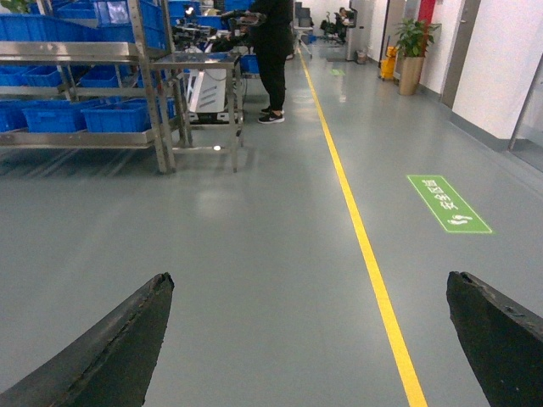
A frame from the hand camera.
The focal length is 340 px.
Range to pixel (147,365), in feet? Just the number.
Answer:
0.3
Range to pixel (451,228), in feet? Just the number.
Answer:
6.2
Range to pixel (363,237), in feet? Just the number.
Answer:
6.0
Range to pixel (462,198), in feet? Just the number.
Answer:
7.2
Range to pixel (81,337), in feet? Just the number.
Answer:
0.2
Range to pixel (150,108), in feet? Just the number.
Answer:
7.5
